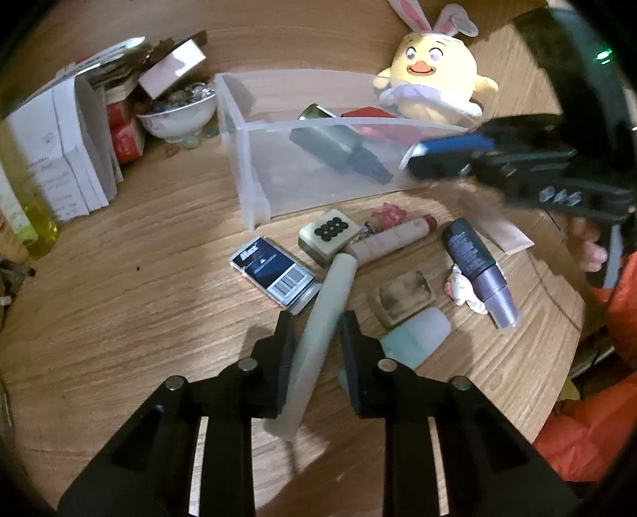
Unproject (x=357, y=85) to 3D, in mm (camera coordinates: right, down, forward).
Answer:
(51, -220, 254)

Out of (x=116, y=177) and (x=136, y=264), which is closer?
(x=136, y=264)

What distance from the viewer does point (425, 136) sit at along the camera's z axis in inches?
6.35

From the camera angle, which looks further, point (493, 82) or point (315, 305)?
point (493, 82)

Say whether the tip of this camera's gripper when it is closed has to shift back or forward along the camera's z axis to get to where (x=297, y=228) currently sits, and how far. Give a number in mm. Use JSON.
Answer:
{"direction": "forward", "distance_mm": 44}

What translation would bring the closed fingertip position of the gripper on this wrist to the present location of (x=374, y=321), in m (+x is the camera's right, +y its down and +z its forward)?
(0.033, 0.003, 0.008)

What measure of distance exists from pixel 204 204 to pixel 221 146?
0.096 m

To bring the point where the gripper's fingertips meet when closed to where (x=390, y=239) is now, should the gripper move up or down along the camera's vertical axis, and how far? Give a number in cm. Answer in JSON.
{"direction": "up", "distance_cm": 4.6}

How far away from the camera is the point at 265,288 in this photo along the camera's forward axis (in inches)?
5.26

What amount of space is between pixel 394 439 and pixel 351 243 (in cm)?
12.0

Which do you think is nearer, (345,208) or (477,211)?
(345,208)

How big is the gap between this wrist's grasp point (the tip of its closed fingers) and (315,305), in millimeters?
11

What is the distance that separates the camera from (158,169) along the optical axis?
20.4 cm

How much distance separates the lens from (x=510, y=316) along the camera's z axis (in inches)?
5.02

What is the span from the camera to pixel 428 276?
0.531 ft

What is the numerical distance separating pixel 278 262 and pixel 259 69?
0.310m

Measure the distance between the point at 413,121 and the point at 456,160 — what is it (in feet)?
0.168

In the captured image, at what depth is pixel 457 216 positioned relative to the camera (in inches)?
8.22

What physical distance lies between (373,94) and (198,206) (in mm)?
268

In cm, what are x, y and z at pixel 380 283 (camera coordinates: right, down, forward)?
(4.1, 1.7, 15.5)

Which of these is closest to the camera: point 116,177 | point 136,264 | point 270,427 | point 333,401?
point 270,427

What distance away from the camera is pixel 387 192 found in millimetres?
210

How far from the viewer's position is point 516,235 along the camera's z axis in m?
0.209

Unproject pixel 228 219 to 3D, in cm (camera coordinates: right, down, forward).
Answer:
(-6.6, -2.8, 17.2)

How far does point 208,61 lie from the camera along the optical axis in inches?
8.85

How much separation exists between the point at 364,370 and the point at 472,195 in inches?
10.04

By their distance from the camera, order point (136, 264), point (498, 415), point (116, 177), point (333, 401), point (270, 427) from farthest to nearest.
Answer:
point (116, 177), point (136, 264), point (333, 401), point (270, 427), point (498, 415)
